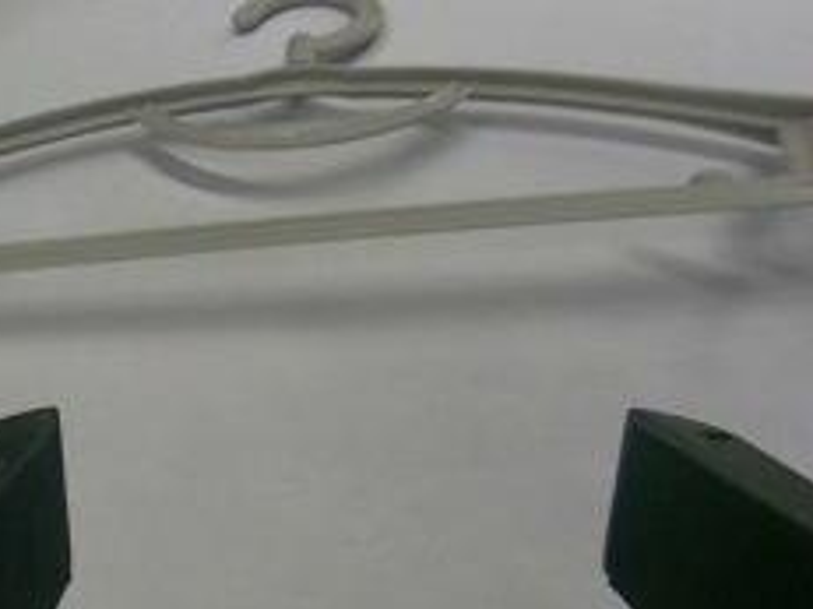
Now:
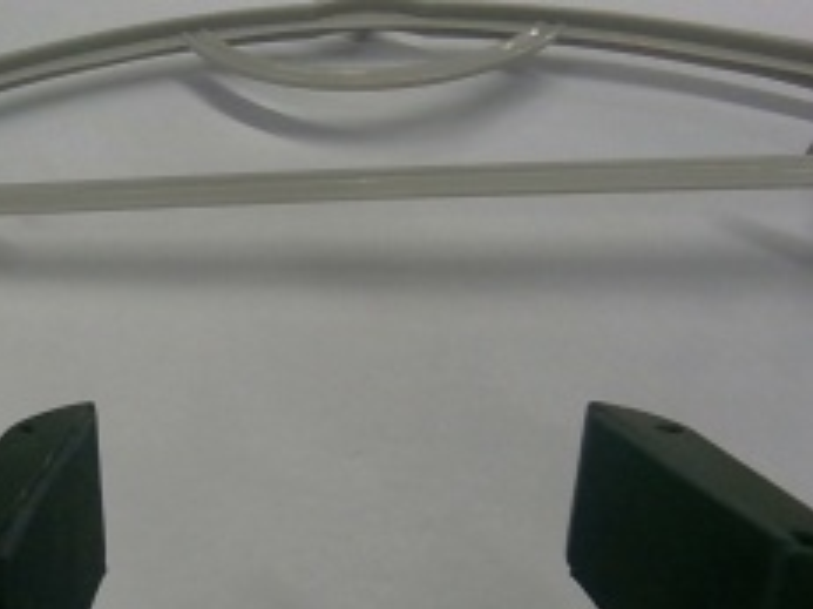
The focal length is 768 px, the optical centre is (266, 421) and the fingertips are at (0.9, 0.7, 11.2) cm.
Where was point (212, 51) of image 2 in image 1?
[157, 122]
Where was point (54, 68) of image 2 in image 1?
[12, 144]
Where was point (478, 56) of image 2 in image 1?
[400, 113]
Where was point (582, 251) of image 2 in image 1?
[503, 283]
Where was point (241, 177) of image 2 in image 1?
[187, 230]
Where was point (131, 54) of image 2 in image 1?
[84, 128]
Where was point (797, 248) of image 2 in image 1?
[697, 271]
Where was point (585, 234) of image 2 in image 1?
[505, 267]
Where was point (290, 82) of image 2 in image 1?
[230, 146]
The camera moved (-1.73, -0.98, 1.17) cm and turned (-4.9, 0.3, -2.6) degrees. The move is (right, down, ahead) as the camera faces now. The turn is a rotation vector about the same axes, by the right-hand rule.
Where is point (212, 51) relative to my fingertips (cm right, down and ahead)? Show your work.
Same point in image 1: (157, 122)
Lens distortion: small
Without the rotation = (157, 122) rotated by (4.9, -0.3, 2.6) degrees = (164, 38)
Shift in x = 164 − 212 = -48 px
Pixels from centre = 164 − 266 = -102 px
Depth = (focal length × move right − pixels from centre × move ahead) / shift = (768 × (-1.73) − (-102) × 1.17) / (-48) = (-1328.64 − (-119.34)) / (-48) = -1209.3 / (-48) = 25.2 cm
Right of the camera = (x − centre x) × depth / focal length = (212 − 266) × 25.2 / 768 = -1.8 cm
Down from the camera = (y − centre y) × depth / focal length = (51 − 421) × 25.2 / 768 = -12.1 cm
From the fingertips = (right, down, depth) − fingertips = (-1.8, -12.1, 25.2) − (0.9, 0.7, 11.2) = (-2.7, -12.8, 14.0) cm
Between the fingers? no
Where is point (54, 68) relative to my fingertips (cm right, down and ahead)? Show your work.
Same point in image 1: (12, 144)
Lens distortion: small
Without the rotation = (12, 144) rotated by (4.9, -0.3, 2.6) degrees = (13, 55)
Shift in x = 13 − 54 = -41 px
Pixels from centre = 13 − 266 = -253 px
Depth = (focal length × move right − pixels from centre × move ahead) / shift = (768 × (-1.73) − (-253) × 1.17) / (-41) = (-1328.64 − (-296.01)) / (-41) = -1032.63 / (-41) = 25.2 cm
Right of the camera = (x − centre x) × depth / focal length = (54 − 266) × 25.2 / 768 = -7.0 cm
Down from the camera = (y − centre y) × depth / focal length = (68 − 421) × 25.2 / 768 = -11.6 cm
From the fingertips = (right, down, depth) − fingertips = (-7.0, -11.6, 25.2) − (0.9, 0.7, 11.2) = (-7.9, -12.3, 14.0) cm
Between the fingers? no
